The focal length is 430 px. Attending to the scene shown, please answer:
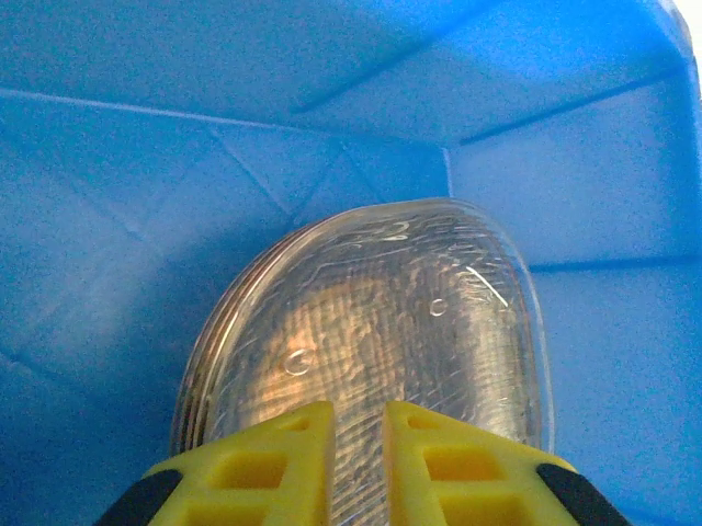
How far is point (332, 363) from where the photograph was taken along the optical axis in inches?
4.97

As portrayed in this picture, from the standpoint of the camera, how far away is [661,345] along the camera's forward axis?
150 millimetres

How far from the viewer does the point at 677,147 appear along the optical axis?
0.143 m

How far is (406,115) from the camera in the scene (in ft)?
0.459

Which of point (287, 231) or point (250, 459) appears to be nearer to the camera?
point (250, 459)

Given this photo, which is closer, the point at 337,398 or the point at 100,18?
the point at 100,18

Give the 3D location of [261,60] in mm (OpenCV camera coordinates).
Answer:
(-19, -43, 90)

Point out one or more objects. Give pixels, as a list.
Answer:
- clear dish (373,318)

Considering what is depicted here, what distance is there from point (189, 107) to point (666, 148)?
0.152 meters

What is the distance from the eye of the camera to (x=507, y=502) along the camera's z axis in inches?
2.27

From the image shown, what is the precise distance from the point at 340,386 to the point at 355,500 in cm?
3.5

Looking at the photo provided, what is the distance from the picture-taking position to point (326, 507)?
2.98 inches

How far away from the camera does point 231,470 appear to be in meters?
0.069

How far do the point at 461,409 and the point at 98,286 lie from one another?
0.126m

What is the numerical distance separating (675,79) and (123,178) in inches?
6.60

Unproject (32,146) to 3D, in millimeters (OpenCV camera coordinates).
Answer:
(-66, -24, 88)

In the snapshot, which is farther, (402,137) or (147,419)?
(402,137)

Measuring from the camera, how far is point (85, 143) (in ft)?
0.311
